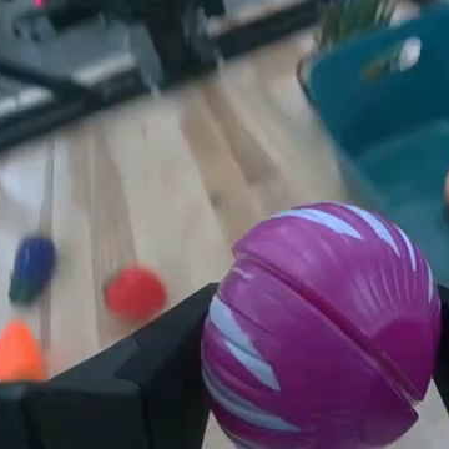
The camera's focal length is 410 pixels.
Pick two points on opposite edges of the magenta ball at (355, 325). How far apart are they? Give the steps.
Real size ≈ 4.6 cm
Endpoints: (205, 325), (439, 325)
Size in pixels = 439 − 205 = 234 px
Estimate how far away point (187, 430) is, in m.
0.079
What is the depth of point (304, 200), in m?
0.399
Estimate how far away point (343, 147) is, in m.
0.393
